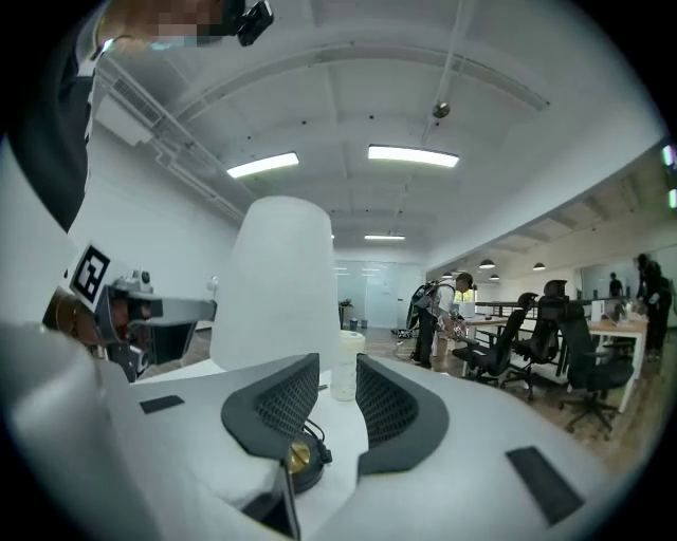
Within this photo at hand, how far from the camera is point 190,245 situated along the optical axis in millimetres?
2404

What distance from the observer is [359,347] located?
0.364 m

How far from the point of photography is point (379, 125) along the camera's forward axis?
1.862 meters

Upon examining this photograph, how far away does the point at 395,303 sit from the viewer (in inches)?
211.61

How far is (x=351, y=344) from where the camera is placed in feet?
1.175

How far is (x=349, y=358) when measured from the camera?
35.0cm
